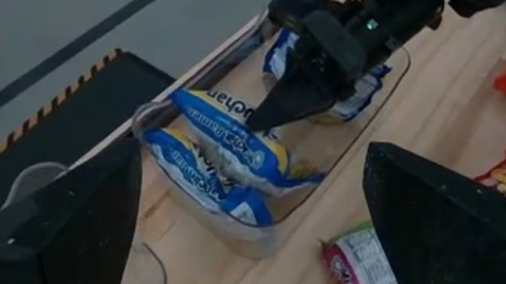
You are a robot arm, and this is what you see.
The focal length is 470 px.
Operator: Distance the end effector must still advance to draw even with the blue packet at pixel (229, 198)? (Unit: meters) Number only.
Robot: 0.238
